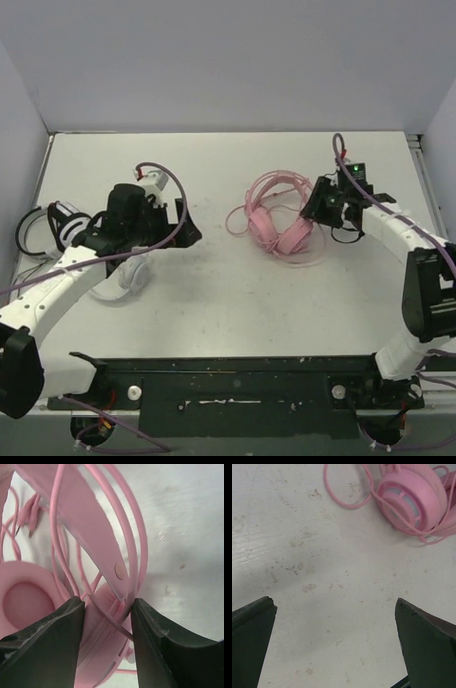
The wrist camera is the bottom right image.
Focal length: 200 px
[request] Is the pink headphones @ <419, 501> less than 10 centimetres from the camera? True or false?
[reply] false
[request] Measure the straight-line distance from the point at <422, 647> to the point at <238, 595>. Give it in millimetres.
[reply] 227 millimetres
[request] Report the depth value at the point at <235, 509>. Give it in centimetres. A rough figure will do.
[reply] 24 centimetres
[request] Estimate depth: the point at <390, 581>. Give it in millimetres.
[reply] 357 millimetres
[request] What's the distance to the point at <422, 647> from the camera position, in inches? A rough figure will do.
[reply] 4 inches
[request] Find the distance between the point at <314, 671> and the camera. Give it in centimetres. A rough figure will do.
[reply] 30 centimetres
